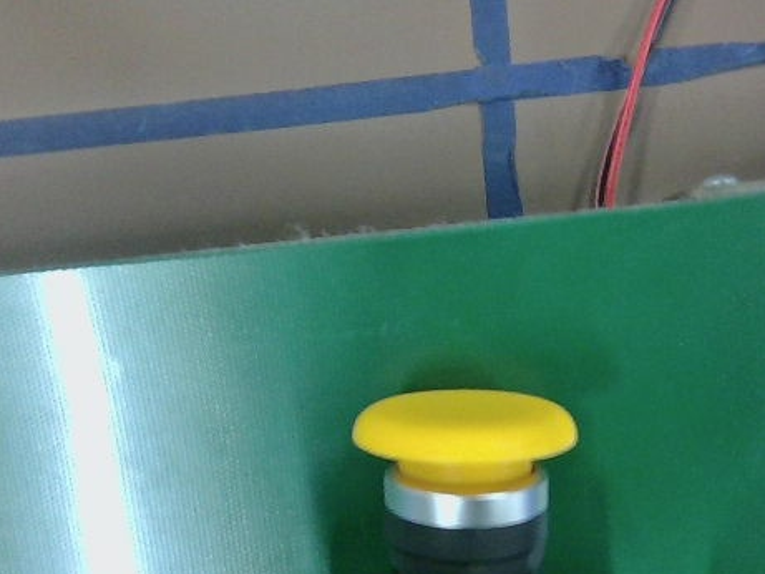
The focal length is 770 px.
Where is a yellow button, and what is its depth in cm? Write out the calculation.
Position in the image: (455, 442)
Opposite edges: (355, 441), (574, 441)
Span in the image = 574 - 355 = 219 px
Real span ≈ 4.1 cm
Depth = focal length * real span / span in the image = 770 * 4.1 / 219 = 14.4 cm
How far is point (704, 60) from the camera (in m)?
0.219
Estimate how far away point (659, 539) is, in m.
0.161
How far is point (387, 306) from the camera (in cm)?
15.5
